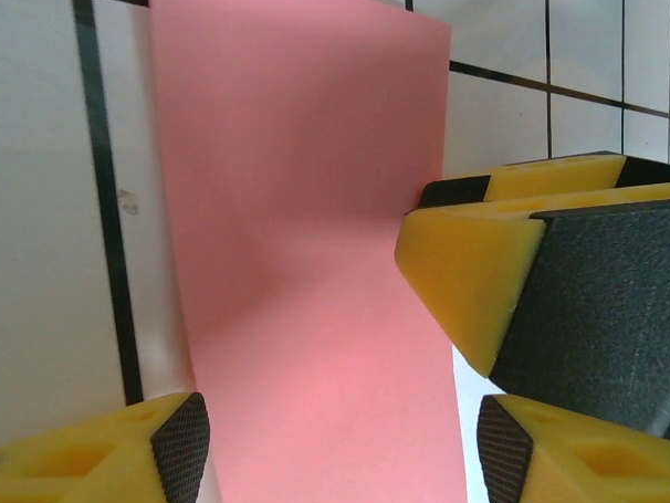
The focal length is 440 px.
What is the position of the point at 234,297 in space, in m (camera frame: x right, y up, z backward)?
(-0.026, -0.012, -0.112)

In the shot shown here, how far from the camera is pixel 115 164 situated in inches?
3.66

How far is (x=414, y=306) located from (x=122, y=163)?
0.105 m

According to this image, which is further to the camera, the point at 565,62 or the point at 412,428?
the point at 565,62

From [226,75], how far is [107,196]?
4.1cm

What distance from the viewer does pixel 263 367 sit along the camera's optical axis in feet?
0.388

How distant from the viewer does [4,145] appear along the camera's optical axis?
0.081 meters

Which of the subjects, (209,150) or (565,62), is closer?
(209,150)

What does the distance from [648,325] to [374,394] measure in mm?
88

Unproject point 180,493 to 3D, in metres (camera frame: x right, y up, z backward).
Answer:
(-0.029, -0.046, -0.082)

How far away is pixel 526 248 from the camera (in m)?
0.081

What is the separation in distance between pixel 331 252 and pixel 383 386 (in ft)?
0.168

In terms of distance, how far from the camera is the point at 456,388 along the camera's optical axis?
6.87 inches

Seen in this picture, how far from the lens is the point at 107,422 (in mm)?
76

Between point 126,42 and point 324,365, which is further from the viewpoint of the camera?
point 324,365

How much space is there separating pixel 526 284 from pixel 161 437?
0.233 feet

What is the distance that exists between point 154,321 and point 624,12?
12.57 inches

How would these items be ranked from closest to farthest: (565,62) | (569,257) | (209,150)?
(569,257), (209,150), (565,62)

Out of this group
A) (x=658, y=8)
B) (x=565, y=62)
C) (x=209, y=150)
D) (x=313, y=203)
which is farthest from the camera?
(x=658, y=8)

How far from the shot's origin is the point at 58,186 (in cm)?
8.7

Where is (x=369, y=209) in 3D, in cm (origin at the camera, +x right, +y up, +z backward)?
(1.1, 1.3, -14.1)

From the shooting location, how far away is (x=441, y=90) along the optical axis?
0.523ft

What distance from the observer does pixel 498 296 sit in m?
0.086
